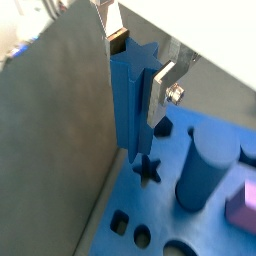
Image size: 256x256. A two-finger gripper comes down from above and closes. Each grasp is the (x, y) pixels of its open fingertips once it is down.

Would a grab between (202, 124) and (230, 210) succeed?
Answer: Yes

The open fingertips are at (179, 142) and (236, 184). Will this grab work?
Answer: Yes

